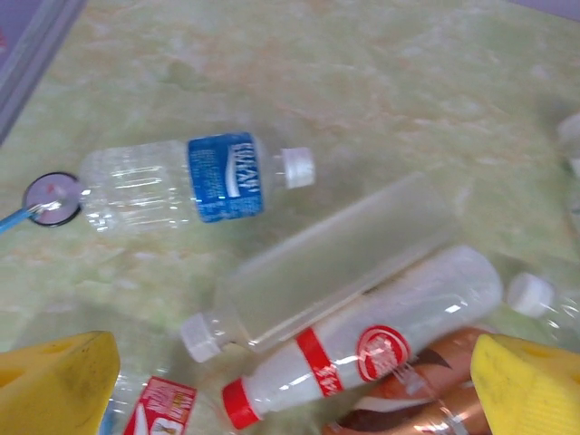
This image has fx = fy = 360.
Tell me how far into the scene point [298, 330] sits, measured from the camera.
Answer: 0.235 m
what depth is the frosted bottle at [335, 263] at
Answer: 0.242 m
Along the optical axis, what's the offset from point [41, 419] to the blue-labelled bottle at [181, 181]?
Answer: 0.172 m
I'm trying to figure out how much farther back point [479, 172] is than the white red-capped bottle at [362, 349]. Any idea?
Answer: 0.102 m
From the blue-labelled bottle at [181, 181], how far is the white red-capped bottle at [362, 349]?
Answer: 0.161 m
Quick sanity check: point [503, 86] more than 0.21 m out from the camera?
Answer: Yep
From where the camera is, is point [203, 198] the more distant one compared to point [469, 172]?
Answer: Nope
